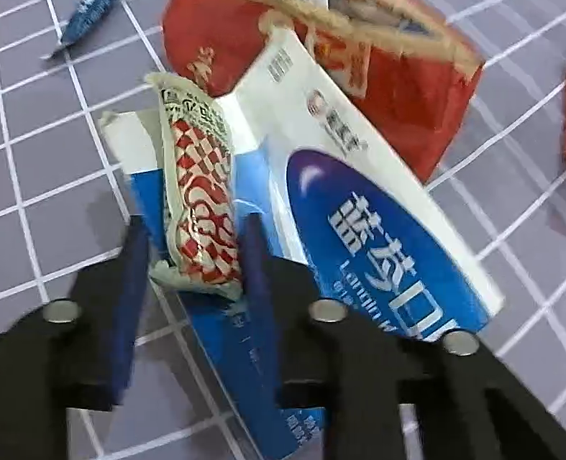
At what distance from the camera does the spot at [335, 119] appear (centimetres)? 12.6
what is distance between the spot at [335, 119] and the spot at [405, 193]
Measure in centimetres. 3.1
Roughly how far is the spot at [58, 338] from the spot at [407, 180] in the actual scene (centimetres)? 9.0
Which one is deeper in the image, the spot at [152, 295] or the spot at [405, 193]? spot at [152, 295]
